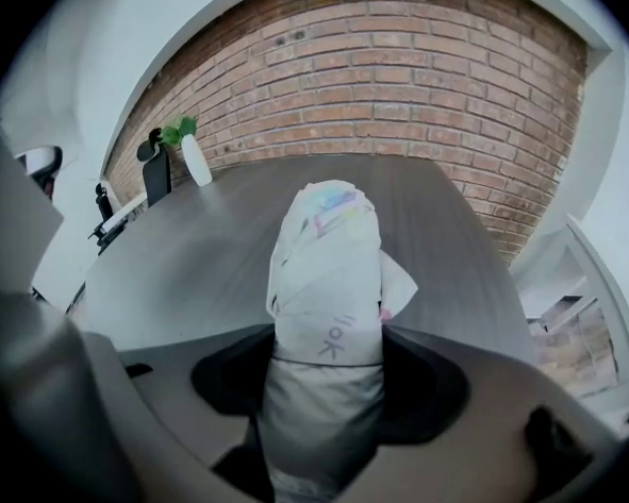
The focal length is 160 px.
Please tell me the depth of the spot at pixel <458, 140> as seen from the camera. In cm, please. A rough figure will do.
Roughly 35 centimetres.

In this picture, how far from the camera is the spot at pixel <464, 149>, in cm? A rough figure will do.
It's about 36 centimetres away.

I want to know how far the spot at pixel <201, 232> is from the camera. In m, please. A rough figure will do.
Roughly 0.31 metres.

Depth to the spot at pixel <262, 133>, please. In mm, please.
The depth is 584 millimetres.

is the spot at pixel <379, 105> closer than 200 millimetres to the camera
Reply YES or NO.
NO

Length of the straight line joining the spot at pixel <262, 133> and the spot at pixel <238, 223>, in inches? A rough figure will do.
I get 21 inches.

